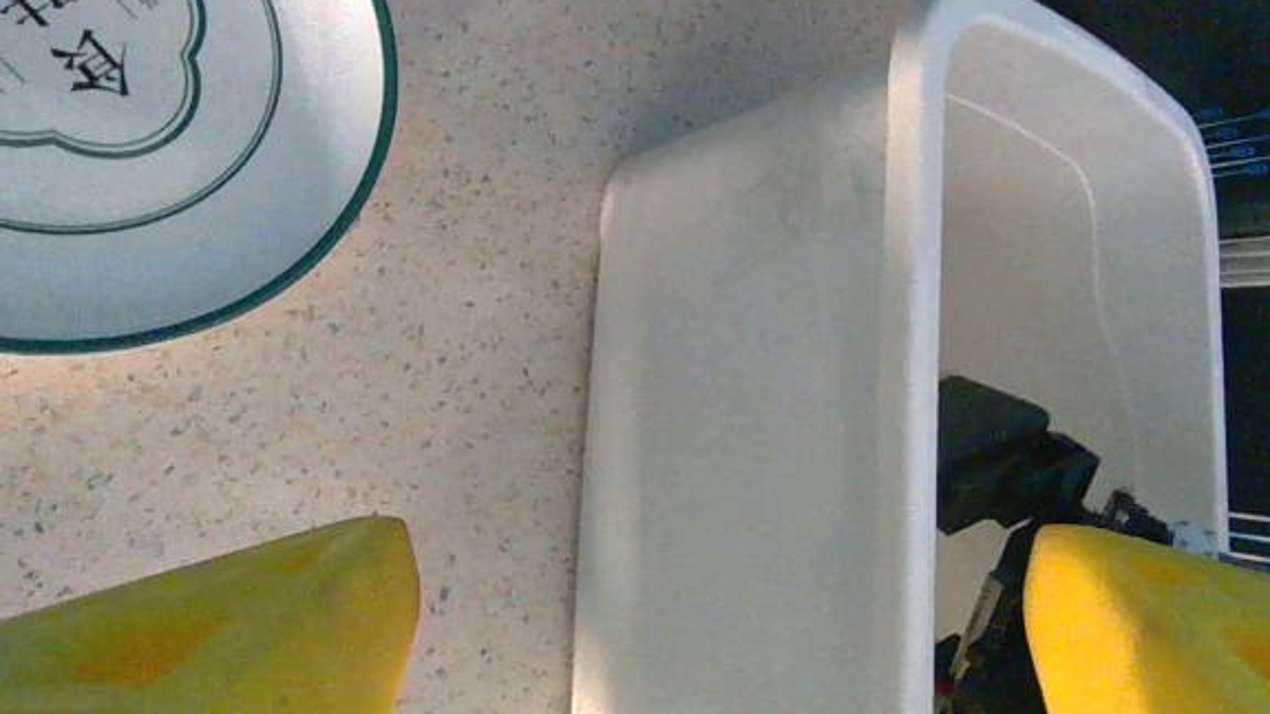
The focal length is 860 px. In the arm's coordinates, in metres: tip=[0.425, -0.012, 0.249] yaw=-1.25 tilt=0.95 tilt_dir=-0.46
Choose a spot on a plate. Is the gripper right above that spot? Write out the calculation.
Plate: pixel (199, 67)
Spot straight below the gripper: (191, 442)
Error right in the picture ≈ -0.008 m
Error up in the picture ≈ 0.118 m
Picture right, in the arm's axes = (cos(yaw), sin(yaw)) = (cos(-1.25), sin(-1.25)) = (0.315, -0.949)
Picture up, in the arm's axes = (-sin(yaw), cos(yaw)) = (0.949, 0.315)
Move = error right · picture right + error up · picture up = -0.008 · (0.315, -0.949) + 0.118 · (0.949, 0.315) = (0.109, 0.045) m
Target = tip + move = (0.425, -0.012) + (0.109, 0.045) = (0.534, 0.033) m
Distance to move = √(0.109² + 0.045²) = 0.118 m
Lined up (within 0.02 m)? 0.118 ≥ 0.02, so no
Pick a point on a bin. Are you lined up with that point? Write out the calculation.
Bin: pixel (983, 208)
Spot straight below the gripper: (191, 442)
Error right in the picture ≈ 0.324 m
Error up in the picture ≈ 0.104 m
Picture right, in the arm's axes = (cos(yaw), sin(yaw)) = (cos(-1.25), sin(-1.25)) = (0.315, -0.949)
Picture up, in the arm's axes = (-sin(yaw), cos(yaw)) = (0.949, 0.315)
Move = error right · picture right + error up · picture up = 0.324 · (0.315, -0.949) + 0.104 · (0.949, 0.315) = (0.201, -0.275) m
Target = tip + move = (0.425, -0.012) + (0.201, -0.275) = (0.626, -0.287) m
Distance to move = √(0.201² + (-0.275)²) = 0.341 m
Lined up (within 0.02 m)? 0.341 ≥ 0.02, so no
